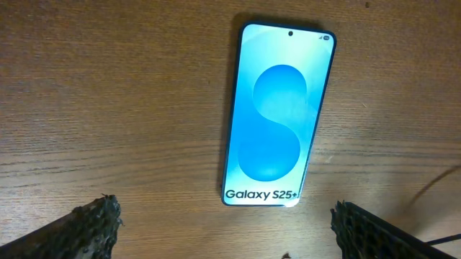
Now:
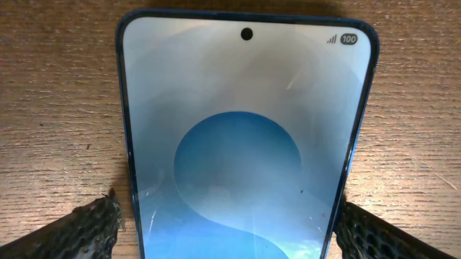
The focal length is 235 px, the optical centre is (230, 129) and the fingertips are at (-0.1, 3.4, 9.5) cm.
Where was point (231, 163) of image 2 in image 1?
[278, 87]
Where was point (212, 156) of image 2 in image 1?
[271, 84]
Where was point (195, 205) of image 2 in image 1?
[258, 108]
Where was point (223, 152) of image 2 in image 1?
[276, 82]
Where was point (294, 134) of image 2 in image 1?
[304, 76]
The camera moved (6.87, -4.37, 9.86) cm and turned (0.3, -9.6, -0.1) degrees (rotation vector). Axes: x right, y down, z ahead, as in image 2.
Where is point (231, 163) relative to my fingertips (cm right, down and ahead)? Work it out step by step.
In image 1: (278, 87)
Lens distortion: small
With the camera's turn undone = (278, 87) rotated by (-0.3, 9.6, 0.1) degrees = (321, 86)
Parallax in x = 321 - 231 = 90 px
Pixels from centre = 321 - 230 = 91 px
Depth = (focal length × move right - pixels from centre × move ahead) / parallax = (235 × 6.87 - 91 × 9.86) / 90 = (1614.45 - 897.26) / 90 = 717.19 / 90 = 8.0 cm
Right of the camera = (x - centre x) × depth / focal length = (231 - 230) × 8.0 / 235 = 0.0 cm
Down from the camera = (y - centre y) × depth / focal length = (163 - 129) × 8.0 / 235 = 1.2 cm
From the fingertips = (right, down, depth) - fingertips = (0.0, 1.2, 8.0) - (-0.1, 3.4, 9.5) = (0.1, -2.2, -1.5) cm
Between the fingers? no
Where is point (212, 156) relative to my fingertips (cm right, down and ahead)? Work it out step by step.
In image 1: (271, 84)
Lens distortion: small
With the camera's turn undone = (271, 84) rotated by (-0.3, 9.6, 0.1) degrees = (313, 83)
Parallax in x = 313 - 212 = 101 px
Pixels from centre = 313 - 230 = 83 px
Depth = (focal length × move right - pixels from centre × move ahead) / parallax = (235 × 6.87 - 83 × 9.86) / 101 = (1614.45 - 818.38) / 101 = 796.07 / 101 = 7.9 cm
Right of the camera = (x - centre x) × depth / focal length = (212 - 230) × 7.9 / 235 = -0.6 cm
Down from the camera = (y - centre y) × depth / focal length = (156 - 129) × 7.9 / 235 = 0.9 cm
From the fingertips = (right, down, depth) - fingertips = (-0.6, 0.9, 7.9) - (-0.1, 3.4, 9.5) = (-0.5, -2.5, -1.6) cm
Between the fingers? no
